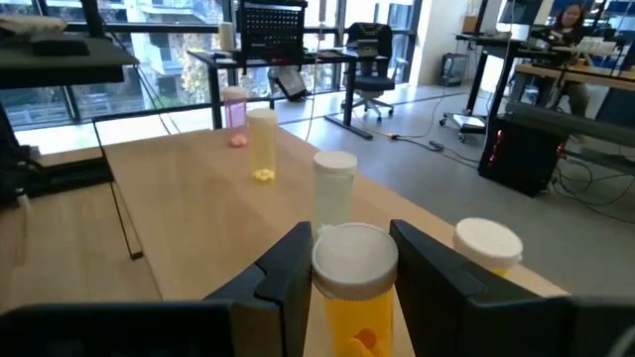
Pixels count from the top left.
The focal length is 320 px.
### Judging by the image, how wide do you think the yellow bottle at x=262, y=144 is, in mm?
23 mm

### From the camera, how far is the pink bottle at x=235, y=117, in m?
0.343 m

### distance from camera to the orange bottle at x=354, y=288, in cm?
8.4 cm

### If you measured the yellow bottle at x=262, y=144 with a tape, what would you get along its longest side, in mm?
62 mm

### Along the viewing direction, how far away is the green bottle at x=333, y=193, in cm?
19.3 cm

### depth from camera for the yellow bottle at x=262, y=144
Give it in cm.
26.8 cm

